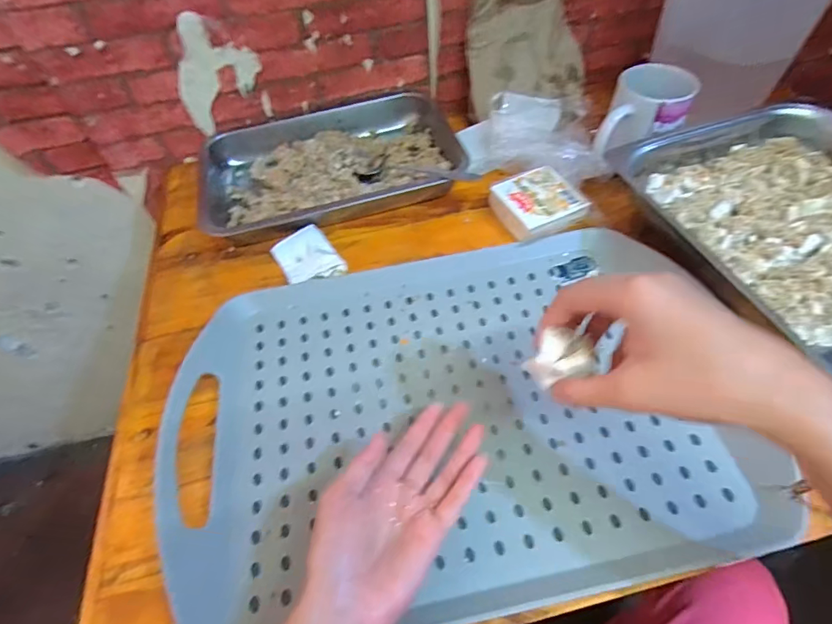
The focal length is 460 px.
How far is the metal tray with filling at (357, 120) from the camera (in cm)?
56.5
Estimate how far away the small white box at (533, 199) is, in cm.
49.4
